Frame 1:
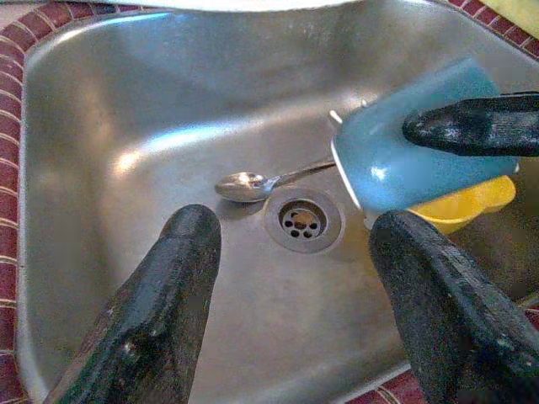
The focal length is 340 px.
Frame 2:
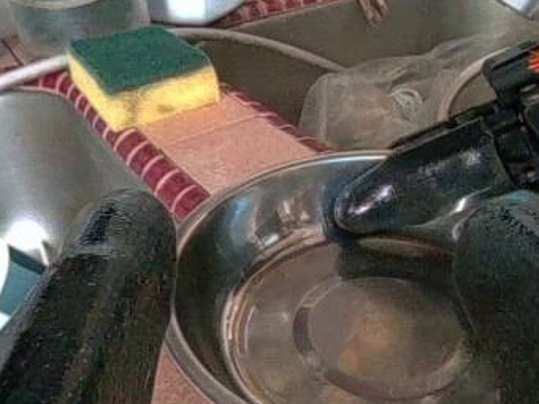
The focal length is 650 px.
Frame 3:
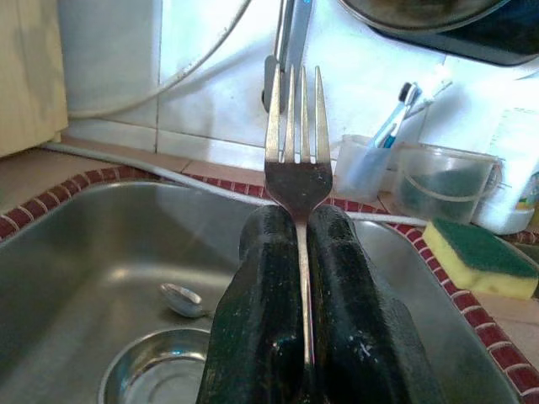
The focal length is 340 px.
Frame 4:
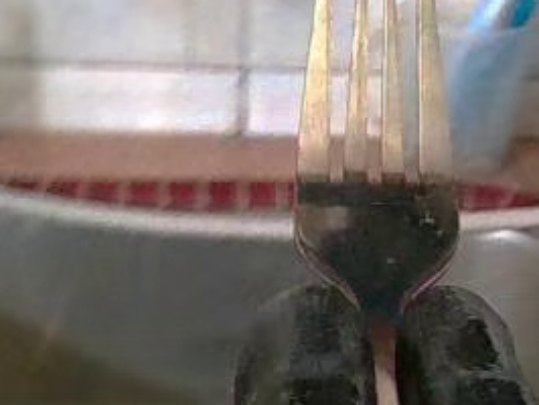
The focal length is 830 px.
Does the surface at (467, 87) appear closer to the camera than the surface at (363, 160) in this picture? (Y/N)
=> N
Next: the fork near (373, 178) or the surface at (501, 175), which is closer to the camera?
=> fork near (373, 178)
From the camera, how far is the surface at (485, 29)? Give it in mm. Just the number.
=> 394
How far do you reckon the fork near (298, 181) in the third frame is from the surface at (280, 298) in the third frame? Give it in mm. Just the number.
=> 61
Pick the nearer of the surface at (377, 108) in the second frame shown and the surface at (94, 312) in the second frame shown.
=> surface at (94, 312) in the second frame shown
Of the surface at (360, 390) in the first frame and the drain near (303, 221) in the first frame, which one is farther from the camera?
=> drain near (303, 221) in the first frame
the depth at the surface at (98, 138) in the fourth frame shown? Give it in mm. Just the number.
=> 461
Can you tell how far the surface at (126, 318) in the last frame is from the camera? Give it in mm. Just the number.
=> 421
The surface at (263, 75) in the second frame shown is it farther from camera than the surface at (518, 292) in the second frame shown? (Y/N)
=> Y
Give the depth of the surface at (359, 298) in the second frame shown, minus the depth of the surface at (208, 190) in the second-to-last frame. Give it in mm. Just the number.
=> -201
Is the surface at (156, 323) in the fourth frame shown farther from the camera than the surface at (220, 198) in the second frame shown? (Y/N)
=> Y
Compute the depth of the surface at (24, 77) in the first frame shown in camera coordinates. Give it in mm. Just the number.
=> 220
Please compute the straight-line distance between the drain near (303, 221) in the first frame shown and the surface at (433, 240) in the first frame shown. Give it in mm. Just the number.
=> 287
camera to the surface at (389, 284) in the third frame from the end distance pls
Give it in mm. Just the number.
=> 240
